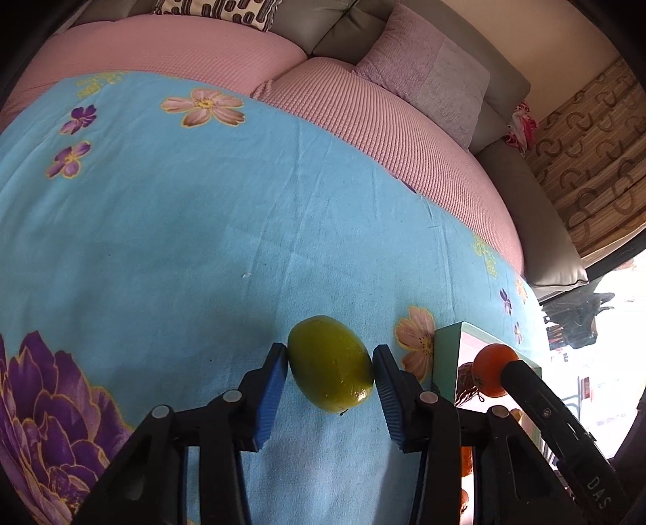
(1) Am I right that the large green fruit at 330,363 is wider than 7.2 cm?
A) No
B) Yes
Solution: A
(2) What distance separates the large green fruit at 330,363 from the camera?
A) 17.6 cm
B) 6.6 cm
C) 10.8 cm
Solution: C
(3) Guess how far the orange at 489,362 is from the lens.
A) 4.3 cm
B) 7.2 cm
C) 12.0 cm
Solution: C
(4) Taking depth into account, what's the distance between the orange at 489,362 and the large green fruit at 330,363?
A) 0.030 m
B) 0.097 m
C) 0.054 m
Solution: B
